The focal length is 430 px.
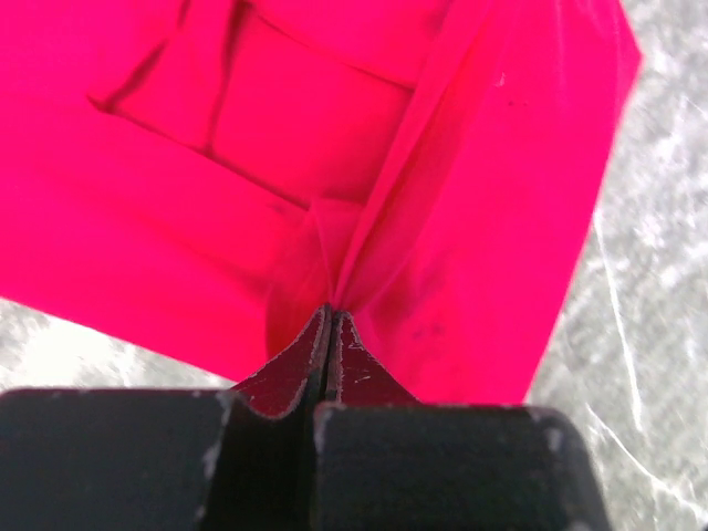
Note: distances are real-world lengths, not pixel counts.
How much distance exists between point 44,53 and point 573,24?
0.240 meters

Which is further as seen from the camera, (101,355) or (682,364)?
(682,364)

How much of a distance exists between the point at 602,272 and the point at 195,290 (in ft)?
0.809

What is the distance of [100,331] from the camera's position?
0.208m

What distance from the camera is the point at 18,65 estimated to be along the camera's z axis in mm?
187

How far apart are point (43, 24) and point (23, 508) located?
230 millimetres

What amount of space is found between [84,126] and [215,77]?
0.063 m

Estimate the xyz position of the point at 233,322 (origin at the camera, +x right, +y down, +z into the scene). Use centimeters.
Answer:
(-6.0, 2.7, 21.9)

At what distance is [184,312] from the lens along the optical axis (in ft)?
0.706

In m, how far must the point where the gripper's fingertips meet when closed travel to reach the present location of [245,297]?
0.083

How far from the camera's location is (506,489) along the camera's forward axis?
30 millimetres

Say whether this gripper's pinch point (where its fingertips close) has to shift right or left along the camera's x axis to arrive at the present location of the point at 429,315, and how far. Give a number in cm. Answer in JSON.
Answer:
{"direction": "right", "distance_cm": 4.3}

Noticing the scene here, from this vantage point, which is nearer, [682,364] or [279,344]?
[279,344]

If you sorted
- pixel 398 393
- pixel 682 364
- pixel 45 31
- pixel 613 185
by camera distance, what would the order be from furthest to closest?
pixel 682 364
pixel 613 185
pixel 45 31
pixel 398 393

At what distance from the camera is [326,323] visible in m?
0.129

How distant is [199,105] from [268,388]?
0.558ft

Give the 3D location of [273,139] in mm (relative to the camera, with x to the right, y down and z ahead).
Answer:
(-39, -64, 215)

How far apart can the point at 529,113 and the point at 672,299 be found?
0.607 feet

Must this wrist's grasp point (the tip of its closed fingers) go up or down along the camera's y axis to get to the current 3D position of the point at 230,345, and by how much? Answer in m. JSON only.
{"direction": "down", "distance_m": 0.022}

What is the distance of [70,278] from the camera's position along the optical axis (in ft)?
0.659

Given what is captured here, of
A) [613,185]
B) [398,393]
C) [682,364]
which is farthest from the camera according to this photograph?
[682,364]

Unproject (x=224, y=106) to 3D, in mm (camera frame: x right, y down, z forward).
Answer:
(-62, -78, 209)

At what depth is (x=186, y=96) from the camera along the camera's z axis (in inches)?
8.00

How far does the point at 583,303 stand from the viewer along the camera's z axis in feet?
0.901

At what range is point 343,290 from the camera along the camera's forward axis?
0.153m

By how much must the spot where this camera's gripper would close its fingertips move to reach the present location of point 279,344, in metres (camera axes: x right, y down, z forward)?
(-0.031, 0.021, 0.068)

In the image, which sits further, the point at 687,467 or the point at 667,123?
the point at 687,467
